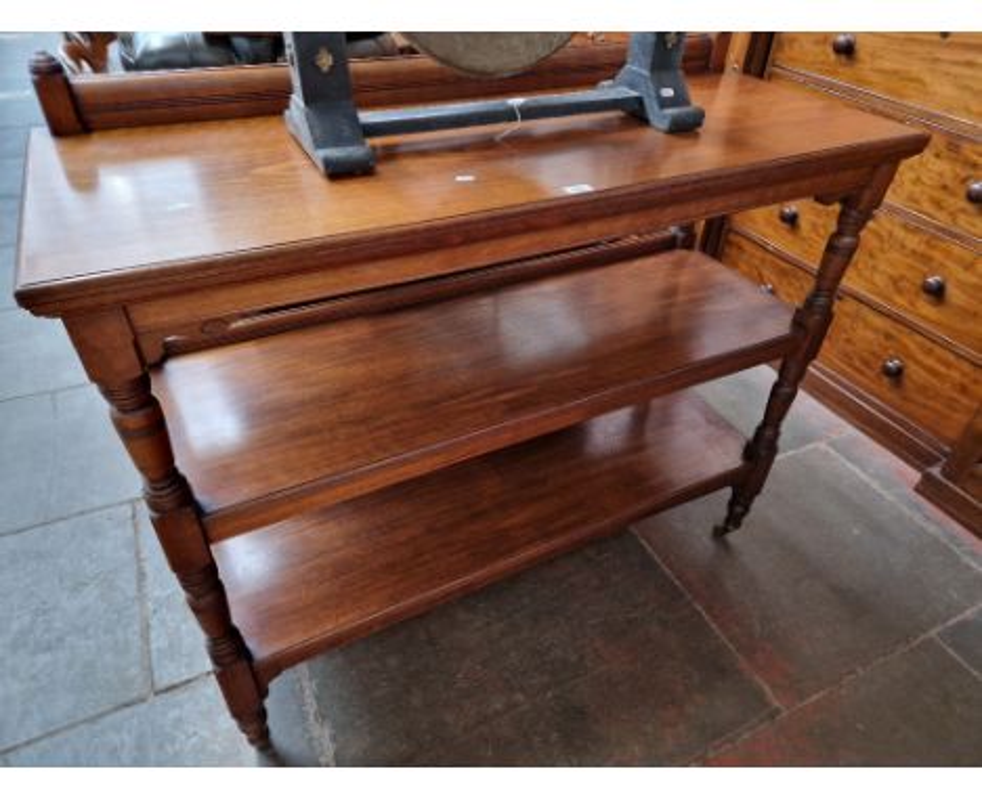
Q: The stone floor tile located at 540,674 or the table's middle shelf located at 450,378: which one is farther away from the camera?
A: the stone floor tile
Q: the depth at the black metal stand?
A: 1.01 m
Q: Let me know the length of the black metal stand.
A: 0.49 m
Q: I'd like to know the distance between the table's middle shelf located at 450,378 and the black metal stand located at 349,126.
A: 0.40 m
